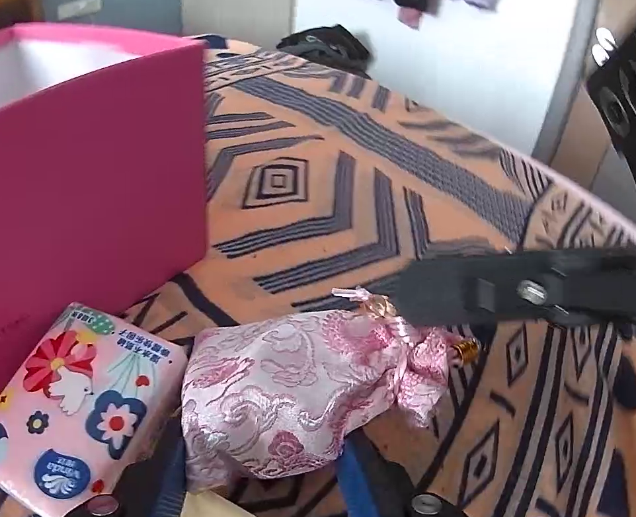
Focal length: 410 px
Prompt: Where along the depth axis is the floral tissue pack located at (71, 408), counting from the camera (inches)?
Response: 4.2

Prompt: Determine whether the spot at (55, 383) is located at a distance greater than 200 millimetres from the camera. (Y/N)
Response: N

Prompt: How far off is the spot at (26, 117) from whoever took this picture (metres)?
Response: 0.094

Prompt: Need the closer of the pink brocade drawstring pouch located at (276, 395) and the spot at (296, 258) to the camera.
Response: pink brocade drawstring pouch located at (276, 395)

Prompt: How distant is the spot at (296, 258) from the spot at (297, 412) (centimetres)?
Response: 11.9

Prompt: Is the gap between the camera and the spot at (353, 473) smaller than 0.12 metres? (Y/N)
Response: Y

